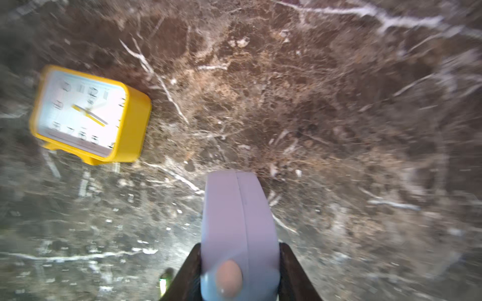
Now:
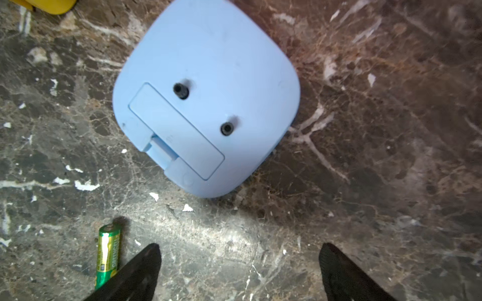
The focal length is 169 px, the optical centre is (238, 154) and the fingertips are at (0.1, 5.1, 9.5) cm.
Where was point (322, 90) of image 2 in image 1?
[272, 182]
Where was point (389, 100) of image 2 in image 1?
[311, 183]
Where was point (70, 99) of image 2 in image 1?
[139, 203]
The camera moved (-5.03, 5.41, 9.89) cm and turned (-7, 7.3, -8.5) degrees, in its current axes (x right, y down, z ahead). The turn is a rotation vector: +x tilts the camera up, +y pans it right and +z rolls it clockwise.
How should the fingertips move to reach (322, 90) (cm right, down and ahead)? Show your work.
Match in image 1: (272, 182)
Lens distortion: small
Corrected for the turn = (272, 182) rotated by (7, -7.3, 8.5) degrees = (247, 164)
Disparity in x = 247 - 322 = -75 px
Pixels from centre = 247 - 238 = 9 px
Depth = (focal length * move right - pixels from centre * move ahead) / disparity = (169 * (-5.03) - 9 * 9.89) / (-75) = (-850.07 - 89.01) / (-75) = -939.08 / (-75) = 12.5 cm
Right of the camera: about 6.2 cm
Down from the camera: about -4.4 cm
Offset = (right, down, depth) - fingertips = (6.2, -4.4, 12.5) - (0.1, 5.1, 9.5) = (6.1, -9.5, 3.0) cm
Would closing now pinch that exact spot? no
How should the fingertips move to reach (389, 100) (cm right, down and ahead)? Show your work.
Match in image 1: (311, 183)
Lens distortion: small
Corrected for the turn = (311, 183) rotated by (7, -7.3, 8.5) degrees = (283, 170)
Disparity in x = 283 - 389 = -106 px
Pixels from centre = 283 - 238 = 45 px
Depth = (focal length * move right - pixels from centre * move ahead) / disparity = (169 * (-5.03) - 45 * 9.89) / (-106) = (-850.07 - 445.05) / (-106) = -1295.12 / (-106) = 12.2 cm
Right of the camera: about 10.9 cm
Down from the camera: about -3.7 cm
Offset = (right, down, depth) - fingertips = (10.9, -3.7, 12.2) - (0.1, 5.1, 9.5) = (10.8, -8.8, 2.7) cm
Would closing now pinch that exact spot? no
